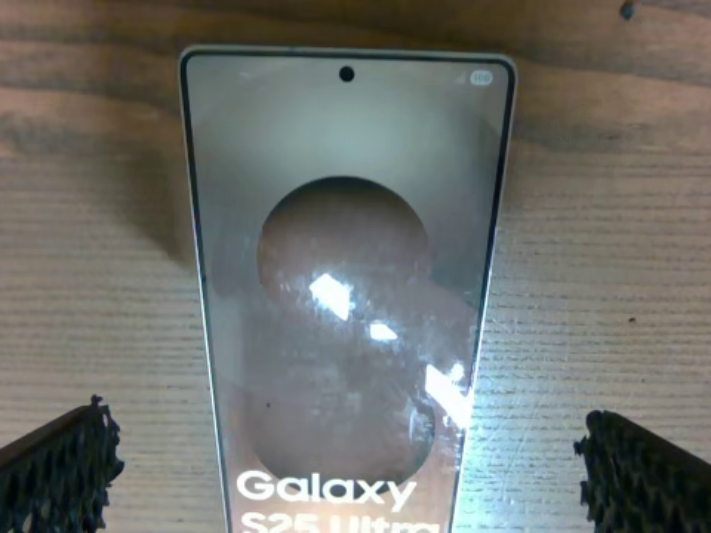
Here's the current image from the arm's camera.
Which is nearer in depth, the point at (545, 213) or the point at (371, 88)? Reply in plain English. Looks like the point at (371, 88).
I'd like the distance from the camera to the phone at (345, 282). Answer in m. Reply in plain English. Estimated at 0.128m.
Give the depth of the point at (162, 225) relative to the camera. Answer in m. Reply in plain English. 0.132m.
